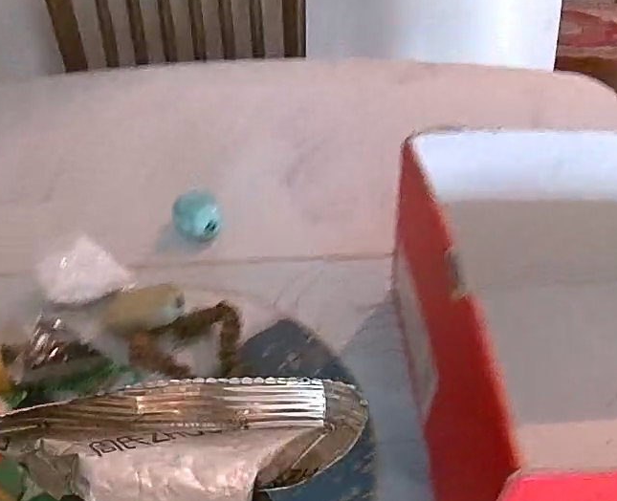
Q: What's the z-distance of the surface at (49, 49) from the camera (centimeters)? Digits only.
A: 133.3
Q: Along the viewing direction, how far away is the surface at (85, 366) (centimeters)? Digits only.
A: 37.5
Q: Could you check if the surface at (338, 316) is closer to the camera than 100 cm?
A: yes
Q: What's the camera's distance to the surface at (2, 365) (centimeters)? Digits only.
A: 35.6
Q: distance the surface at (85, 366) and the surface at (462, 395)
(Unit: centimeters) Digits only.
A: 20.6
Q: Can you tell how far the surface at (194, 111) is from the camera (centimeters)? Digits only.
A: 61.6
